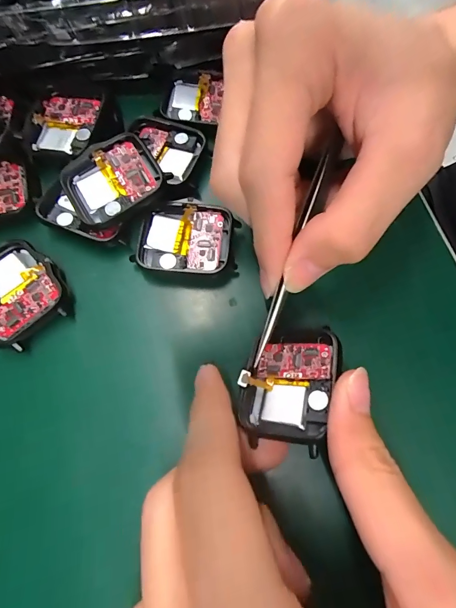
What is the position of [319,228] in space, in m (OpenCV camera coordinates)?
(0.033, -0.027, 0.118)

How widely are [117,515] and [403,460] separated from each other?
138 millimetres

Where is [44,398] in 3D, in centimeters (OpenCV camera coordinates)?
(-8.9, 4.6, 17.8)

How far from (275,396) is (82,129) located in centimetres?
15.6

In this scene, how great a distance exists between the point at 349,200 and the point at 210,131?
0.326 ft

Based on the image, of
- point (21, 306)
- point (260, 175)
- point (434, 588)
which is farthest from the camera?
point (21, 306)

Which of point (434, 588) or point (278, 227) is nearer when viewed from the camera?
point (434, 588)

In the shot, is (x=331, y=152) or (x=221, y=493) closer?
(x=221, y=493)

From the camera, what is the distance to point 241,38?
0.394ft

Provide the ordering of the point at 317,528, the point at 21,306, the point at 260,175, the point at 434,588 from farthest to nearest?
the point at 21,306 → the point at 317,528 → the point at 260,175 → the point at 434,588

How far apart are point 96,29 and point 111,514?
8.87 inches

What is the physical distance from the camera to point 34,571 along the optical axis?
148 mm

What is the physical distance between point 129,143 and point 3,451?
0.505 feet

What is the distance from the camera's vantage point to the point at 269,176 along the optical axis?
114 mm

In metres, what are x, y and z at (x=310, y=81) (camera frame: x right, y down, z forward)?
(0.027, -0.072, 0.104)

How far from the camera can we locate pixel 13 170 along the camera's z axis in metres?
0.178

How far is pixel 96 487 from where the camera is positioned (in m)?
0.169

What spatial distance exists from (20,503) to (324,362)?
14.5cm

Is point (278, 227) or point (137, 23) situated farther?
point (137, 23)

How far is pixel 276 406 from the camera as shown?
5.19 inches

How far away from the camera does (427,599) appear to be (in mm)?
82

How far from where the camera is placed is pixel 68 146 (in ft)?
0.556

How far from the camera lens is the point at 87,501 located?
16.6 centimetres
